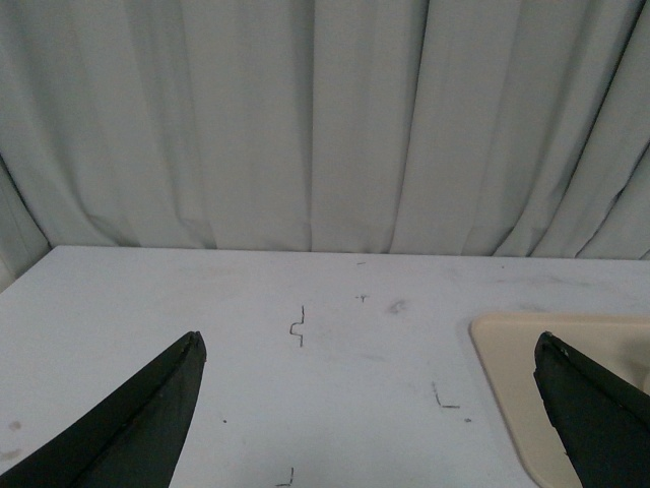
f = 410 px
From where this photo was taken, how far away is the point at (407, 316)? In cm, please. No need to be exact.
49 cm from the camera.
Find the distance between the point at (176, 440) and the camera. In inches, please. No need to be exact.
Estimated at 3 in.
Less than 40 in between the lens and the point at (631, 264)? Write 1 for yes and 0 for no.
1
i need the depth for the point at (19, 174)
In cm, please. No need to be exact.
Depth: 53 cm.
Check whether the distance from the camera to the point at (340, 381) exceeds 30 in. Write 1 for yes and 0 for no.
0
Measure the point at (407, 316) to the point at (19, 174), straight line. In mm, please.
About 534 mm apart.
